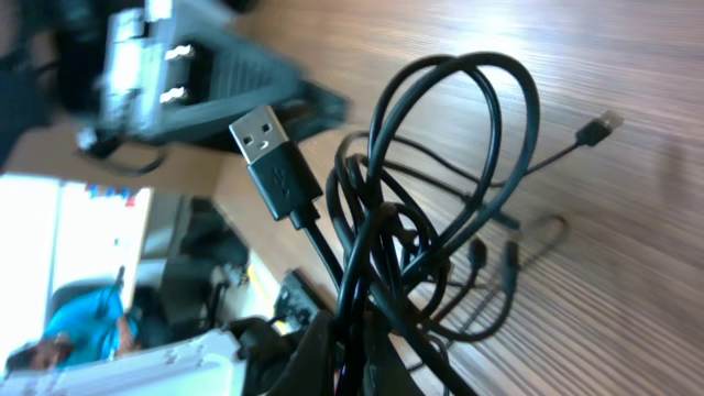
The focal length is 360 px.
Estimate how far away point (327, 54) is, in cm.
56.4
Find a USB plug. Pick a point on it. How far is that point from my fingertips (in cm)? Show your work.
Where the fingertips would meet: pixel (347, 328), depth ≈ 9.5 cm
USB plug: pixel (279, 169), depth ≈ 10.6 cm
Forward = object depth - fingertip depth = 10.6 - 9.5 = 1.1 cm
Right of the fingertips ≈ -2.0 cm
Down from the fingertips ≈ -4.3 cm
Total distance = √(forward² + right² + down²) = √(1.1² + (-2.0)² + (-4.3)²) = 4.9 cm
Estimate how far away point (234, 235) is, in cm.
239.7
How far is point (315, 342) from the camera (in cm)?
7.3
